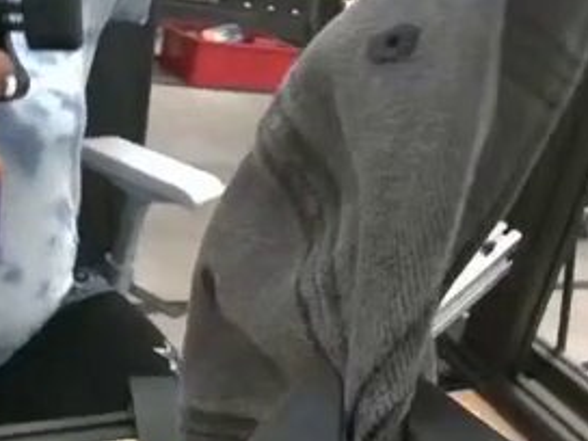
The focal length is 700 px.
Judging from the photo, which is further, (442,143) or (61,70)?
(61,70)

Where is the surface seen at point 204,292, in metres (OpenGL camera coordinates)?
(-0.018, -0.014, -0.137)

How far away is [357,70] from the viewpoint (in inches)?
4.49

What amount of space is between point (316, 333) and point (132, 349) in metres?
0.793

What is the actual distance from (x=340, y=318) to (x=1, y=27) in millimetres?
520

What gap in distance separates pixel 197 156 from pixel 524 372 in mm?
2745

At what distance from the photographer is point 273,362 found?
0.402 ft

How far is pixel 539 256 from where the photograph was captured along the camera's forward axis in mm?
402

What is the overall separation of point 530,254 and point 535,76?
31.0 centimetres

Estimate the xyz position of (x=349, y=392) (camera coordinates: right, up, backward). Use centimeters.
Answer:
(0.7, -2.3, -9.1)

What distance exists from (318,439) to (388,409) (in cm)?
1.5

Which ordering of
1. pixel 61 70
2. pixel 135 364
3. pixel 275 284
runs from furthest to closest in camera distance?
1. pixel 135 364
2. pixel 61 70
3. pixel 275 284

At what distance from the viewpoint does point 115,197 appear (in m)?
1.121

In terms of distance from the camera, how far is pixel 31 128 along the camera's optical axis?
0.729 metres

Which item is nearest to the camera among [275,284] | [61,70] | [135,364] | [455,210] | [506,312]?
[455,210]

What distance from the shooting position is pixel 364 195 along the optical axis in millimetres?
105

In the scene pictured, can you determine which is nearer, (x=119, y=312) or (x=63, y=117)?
(x=63, y=117)

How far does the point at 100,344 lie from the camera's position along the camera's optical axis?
851 mm

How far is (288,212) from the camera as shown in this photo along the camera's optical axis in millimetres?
125

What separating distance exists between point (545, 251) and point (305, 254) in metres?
0.314

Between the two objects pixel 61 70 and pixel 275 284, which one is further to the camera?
pixel 61 70

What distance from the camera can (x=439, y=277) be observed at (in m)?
0.097

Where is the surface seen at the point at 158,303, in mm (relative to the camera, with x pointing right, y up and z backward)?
(-400, -248, -2068)
